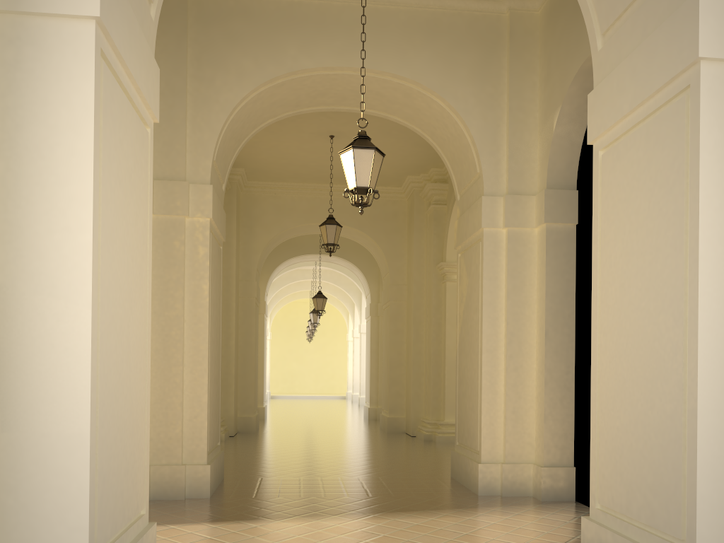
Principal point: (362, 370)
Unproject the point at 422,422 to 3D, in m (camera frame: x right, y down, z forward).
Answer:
(1.54, 1.33, 15.81)

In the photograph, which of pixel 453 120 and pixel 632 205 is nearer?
pixel 632 205

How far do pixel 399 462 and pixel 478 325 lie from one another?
364cm

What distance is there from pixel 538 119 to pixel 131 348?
21.2 ft

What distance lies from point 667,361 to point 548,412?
390cm

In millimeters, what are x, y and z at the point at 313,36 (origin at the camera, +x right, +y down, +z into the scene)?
(-632, -4354, 8074)

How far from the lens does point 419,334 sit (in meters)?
15.8

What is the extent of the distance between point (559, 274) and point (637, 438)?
12.9 feet

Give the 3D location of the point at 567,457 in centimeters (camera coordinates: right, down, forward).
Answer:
(265, 112, 800)

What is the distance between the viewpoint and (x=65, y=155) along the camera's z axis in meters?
3.44

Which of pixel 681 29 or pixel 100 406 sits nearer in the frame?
pixel 100 406

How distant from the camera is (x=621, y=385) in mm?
4723

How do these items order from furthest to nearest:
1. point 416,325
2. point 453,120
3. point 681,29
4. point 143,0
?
point 416,325, point 453,120, point 143,0, point 681,29

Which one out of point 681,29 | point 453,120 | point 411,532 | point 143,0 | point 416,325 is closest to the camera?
point 681,29

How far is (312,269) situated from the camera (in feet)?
98.0

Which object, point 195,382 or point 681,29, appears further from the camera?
point 195,382

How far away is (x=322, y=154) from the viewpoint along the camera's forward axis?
14.1 m

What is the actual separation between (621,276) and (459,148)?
190 inches

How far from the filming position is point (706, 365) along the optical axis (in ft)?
12.5

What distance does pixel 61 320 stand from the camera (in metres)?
3.43

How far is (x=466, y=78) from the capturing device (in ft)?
27.2

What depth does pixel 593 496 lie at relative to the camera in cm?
514

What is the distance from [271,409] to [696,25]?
24102mm
